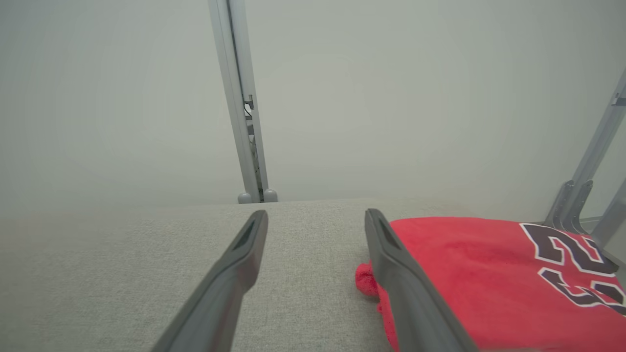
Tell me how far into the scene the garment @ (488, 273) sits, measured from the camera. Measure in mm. 181
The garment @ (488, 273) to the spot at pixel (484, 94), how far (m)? 0.61
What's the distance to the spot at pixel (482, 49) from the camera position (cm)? 56
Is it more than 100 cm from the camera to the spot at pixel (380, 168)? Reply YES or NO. NO
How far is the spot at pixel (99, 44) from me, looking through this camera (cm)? 52
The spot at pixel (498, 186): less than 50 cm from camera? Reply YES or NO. NO
